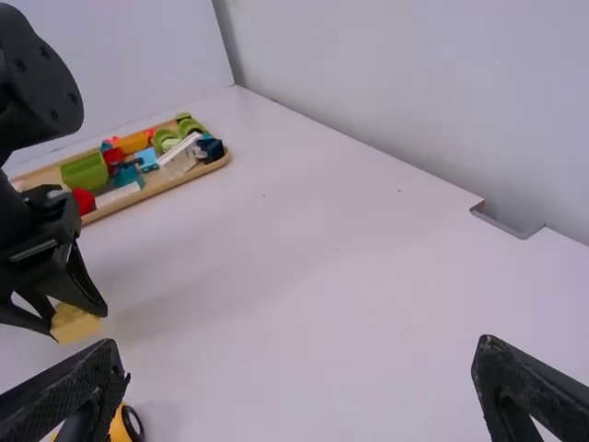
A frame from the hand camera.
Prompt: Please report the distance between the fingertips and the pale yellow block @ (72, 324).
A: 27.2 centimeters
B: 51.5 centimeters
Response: A

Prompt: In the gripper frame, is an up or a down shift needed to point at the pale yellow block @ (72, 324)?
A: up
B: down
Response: B

